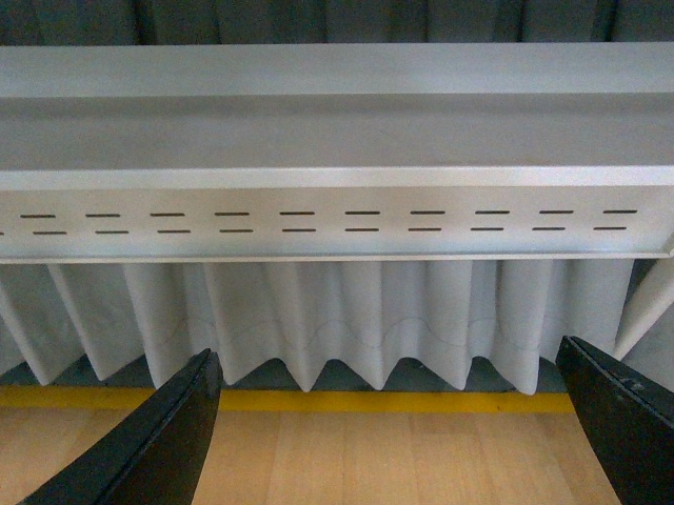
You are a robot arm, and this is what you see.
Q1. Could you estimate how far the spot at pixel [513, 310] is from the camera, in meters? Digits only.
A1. 0.71

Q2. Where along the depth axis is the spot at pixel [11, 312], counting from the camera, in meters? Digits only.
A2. 0.71

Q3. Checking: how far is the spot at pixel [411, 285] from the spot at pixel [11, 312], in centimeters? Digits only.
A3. 69

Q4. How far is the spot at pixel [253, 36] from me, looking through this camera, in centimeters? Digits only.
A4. 55

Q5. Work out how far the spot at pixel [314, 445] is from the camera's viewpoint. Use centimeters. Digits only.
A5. 71

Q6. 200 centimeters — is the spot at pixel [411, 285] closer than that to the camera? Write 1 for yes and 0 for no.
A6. 1

